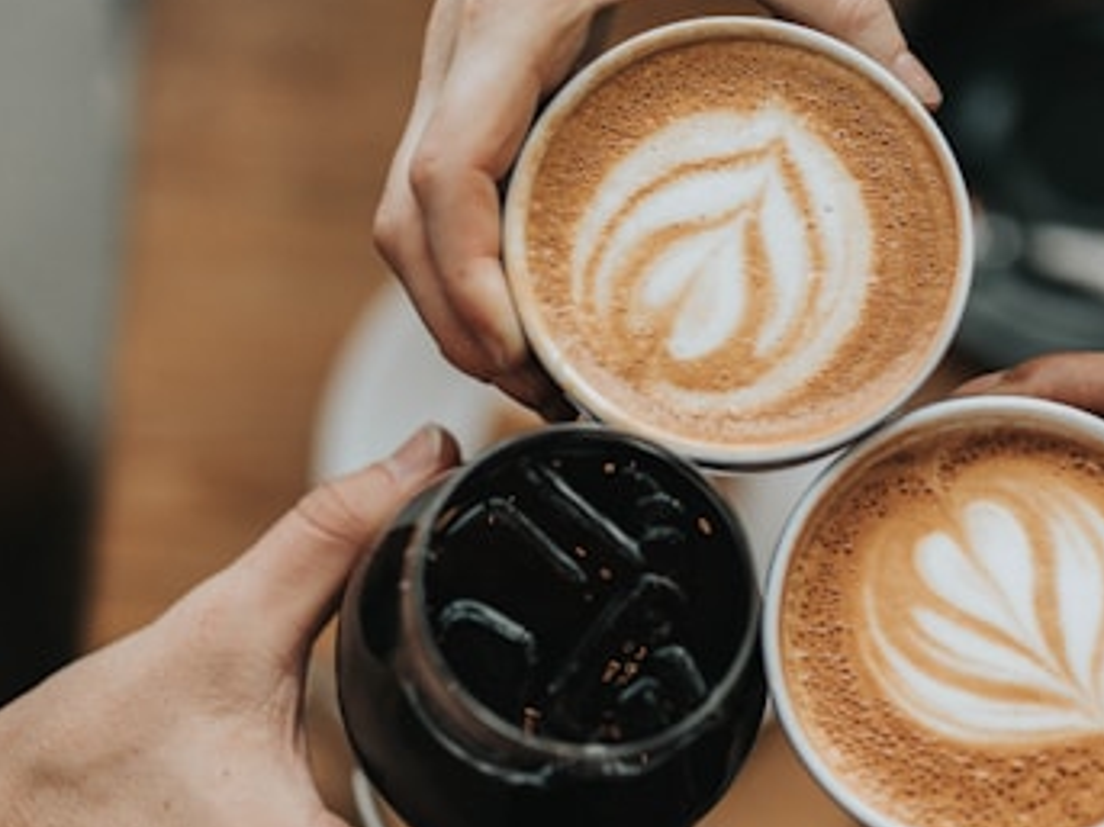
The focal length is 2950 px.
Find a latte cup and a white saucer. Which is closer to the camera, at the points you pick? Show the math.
Latte cup: at (999, 632), depth ≈ 66.8 cm
White saucer: at (474, 416), depth ≈ 80.5 cm
Comparison: 66.8 < 80.5
Closer: latte cup
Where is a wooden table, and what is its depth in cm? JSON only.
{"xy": [239, 452], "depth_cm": 87.8}
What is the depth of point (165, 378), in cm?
88.4
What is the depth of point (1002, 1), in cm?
89.9
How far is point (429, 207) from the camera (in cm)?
67.0
